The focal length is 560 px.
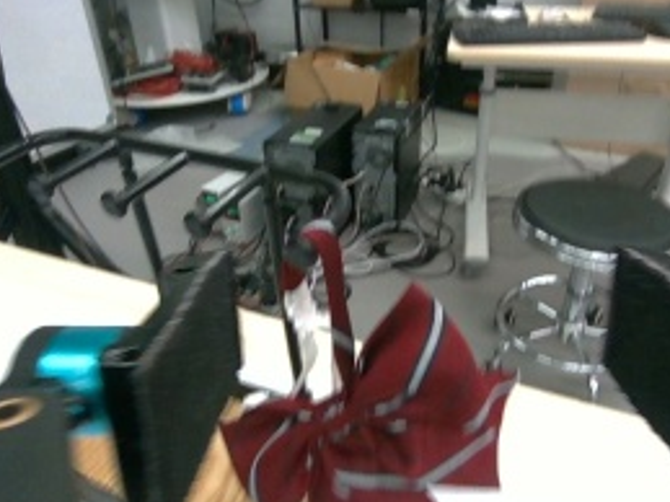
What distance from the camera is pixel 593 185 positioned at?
3.758ft

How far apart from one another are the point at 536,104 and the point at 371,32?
1.60m

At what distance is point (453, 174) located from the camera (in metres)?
2.12

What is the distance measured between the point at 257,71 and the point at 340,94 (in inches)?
28.98

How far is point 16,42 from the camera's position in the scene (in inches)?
80.65

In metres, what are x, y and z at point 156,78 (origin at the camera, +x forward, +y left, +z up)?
(2.749, 0.847, 0.822)

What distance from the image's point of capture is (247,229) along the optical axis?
1.76 metres

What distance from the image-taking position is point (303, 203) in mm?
1689

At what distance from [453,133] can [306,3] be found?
113.1 cm

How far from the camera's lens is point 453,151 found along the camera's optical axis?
238.5 cm

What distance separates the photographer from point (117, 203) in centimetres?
24.2

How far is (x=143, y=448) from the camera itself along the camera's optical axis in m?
0.07

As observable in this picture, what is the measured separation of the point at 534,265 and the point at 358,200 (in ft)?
1.90

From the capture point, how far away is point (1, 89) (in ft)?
4.23

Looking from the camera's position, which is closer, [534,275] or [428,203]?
[534,275]

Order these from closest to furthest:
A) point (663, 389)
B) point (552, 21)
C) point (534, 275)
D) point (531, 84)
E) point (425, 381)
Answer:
point (663, 389) → point (425, 381) → point (552, 21) → point (534, 275) → point (531, 84)

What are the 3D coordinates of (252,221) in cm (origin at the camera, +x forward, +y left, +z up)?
(175.8, 25.2, 9.1)

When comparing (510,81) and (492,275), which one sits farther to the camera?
(510,81)

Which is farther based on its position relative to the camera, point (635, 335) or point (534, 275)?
point (534, 275)

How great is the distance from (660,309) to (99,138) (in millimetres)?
278

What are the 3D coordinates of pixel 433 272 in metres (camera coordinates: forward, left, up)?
(1.690, -0.300, -0.067)

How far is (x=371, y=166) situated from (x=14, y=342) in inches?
55.10

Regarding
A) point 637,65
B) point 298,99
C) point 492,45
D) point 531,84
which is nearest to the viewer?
point 637,65
